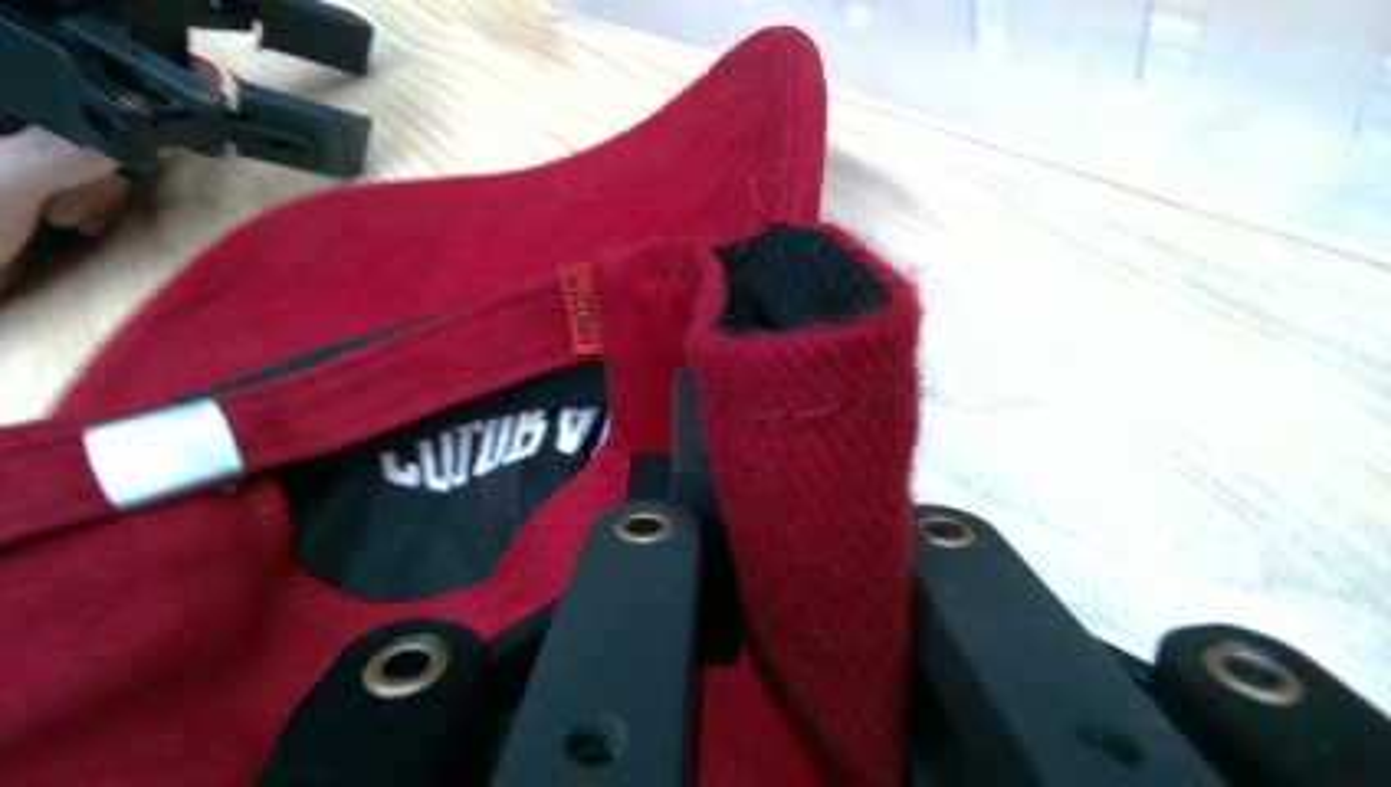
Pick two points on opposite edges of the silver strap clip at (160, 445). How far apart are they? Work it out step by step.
Actual span ≈ 1.8 cm
Edge pixels: (152, 414), (175, 496)
Span in pixels = √((175 - 152)² + (496 - 414)²) = 85 px
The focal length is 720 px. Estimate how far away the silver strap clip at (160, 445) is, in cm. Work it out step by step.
Distance from the camera = focal length · actual span / span in pixels = 720 · 1.8 / 85 = 15.2 cm
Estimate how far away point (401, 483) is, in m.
0.168
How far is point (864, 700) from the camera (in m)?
0.070
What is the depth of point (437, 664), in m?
0.061
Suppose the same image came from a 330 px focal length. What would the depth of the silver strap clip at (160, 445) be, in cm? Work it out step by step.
Distance from the camera = focal length · actual span / span in pixels = 330 · 1.8 / 85 = 7.0 cm
